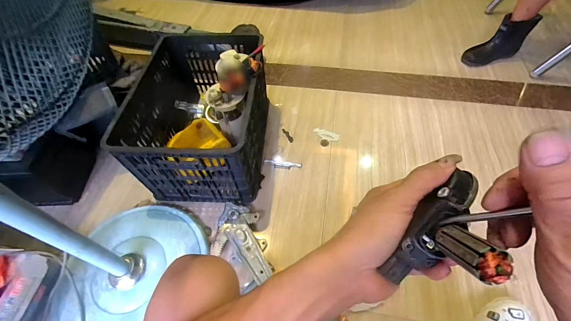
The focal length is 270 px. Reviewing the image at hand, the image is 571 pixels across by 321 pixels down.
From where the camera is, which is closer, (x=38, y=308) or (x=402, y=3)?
(x=38, y=308)

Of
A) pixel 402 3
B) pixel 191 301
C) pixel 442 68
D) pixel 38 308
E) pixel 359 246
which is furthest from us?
pixel 402 3

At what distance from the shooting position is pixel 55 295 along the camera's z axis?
0.649 metres

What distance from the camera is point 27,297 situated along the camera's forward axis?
566 mm

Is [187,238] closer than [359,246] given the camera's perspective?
No

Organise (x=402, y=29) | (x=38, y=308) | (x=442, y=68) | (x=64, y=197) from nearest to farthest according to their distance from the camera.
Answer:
(x=38, y=308) < (x=64, y=197) < (x=442, y=68) < (x=402, y=29)

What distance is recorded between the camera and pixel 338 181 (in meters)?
0.862

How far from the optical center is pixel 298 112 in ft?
3.319

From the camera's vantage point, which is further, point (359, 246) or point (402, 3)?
point (402, 3)

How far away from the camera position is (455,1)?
138.0 centimetres

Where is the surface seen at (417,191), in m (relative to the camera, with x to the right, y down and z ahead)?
(0.108, 0.025, 0.218)

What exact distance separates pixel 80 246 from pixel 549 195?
65.9 centimetres

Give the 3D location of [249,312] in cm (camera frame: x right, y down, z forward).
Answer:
(-2.9, 12.5, 21.8)

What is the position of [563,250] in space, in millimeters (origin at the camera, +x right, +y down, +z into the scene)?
(140, 45, 134)

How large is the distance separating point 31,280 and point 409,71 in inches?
54.03

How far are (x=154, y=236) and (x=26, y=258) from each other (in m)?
0.261

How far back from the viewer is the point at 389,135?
0.944m

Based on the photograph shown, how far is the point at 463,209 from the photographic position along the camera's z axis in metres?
0.204

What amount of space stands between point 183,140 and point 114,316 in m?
0.516

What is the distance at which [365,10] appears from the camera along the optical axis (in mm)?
1388

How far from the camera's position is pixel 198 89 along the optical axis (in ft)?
3.365

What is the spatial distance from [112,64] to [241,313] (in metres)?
0.931
